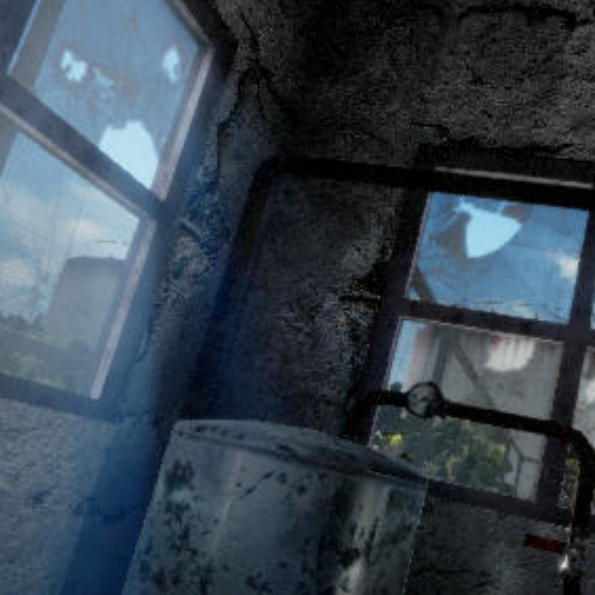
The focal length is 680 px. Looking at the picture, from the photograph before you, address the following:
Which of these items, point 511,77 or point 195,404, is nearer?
point 195,404

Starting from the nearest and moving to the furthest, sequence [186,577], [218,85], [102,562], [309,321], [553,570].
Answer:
[186,577] → [553,570] → [102,562] → [218,85] → [309,321]

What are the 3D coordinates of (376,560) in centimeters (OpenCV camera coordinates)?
(39, 128, 319)

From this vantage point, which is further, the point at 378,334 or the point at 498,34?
the point at 498,34

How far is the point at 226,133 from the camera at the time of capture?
4.65 meters

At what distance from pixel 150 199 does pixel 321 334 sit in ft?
4.82

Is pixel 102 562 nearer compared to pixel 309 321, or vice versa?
pixel 102 562

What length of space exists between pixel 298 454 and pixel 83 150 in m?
1.82

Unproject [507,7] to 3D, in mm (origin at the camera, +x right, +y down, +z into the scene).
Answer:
(1651, -2236, 5178)

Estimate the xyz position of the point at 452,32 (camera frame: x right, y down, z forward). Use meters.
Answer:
(1.24, -2.05, 5.28)

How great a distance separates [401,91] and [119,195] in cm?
243

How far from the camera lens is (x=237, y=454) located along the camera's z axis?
10.6 ft

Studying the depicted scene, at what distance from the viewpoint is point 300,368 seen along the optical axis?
484cm

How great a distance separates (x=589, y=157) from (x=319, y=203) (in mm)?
2006

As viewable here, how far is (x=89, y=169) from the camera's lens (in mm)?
3699

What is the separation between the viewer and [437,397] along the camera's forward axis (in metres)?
3.87

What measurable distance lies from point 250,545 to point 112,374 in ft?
4.66

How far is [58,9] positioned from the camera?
1070cm

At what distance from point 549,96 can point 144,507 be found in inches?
156

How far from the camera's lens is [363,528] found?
316 cm

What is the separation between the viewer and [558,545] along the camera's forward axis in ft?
11.1

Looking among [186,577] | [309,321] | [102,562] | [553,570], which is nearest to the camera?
[186,577]

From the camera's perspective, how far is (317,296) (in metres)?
4.97
